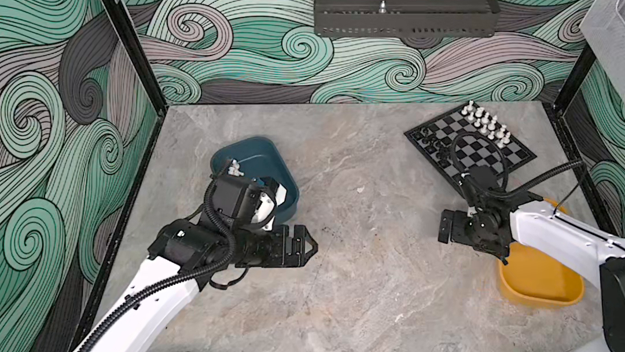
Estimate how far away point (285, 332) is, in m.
0.834
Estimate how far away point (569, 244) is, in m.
0.545
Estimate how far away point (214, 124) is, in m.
1.210
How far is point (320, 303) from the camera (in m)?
0.869
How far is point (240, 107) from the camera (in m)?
1.252
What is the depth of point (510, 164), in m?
1.096
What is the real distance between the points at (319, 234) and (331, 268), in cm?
9.1
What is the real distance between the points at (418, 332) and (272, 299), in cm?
30.4
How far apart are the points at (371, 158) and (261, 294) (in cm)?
44.1
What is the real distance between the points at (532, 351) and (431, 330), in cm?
19.6
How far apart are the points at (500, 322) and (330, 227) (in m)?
0.410
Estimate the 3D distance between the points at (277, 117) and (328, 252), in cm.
45.0
